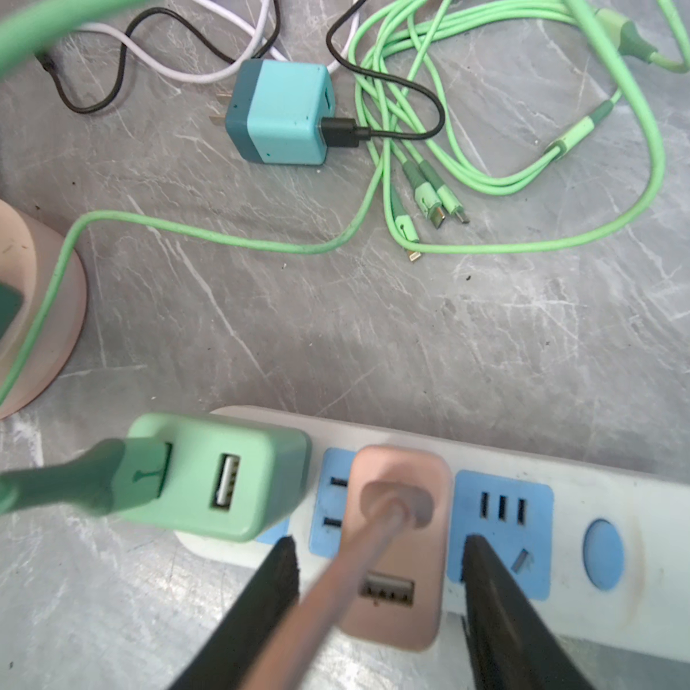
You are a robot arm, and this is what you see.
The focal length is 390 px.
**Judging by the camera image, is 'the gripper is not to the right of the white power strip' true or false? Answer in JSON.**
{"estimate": "true"}

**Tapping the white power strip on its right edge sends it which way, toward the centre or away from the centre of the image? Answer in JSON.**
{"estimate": "toward the centre"}

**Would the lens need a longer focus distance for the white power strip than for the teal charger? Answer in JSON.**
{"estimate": "no"}

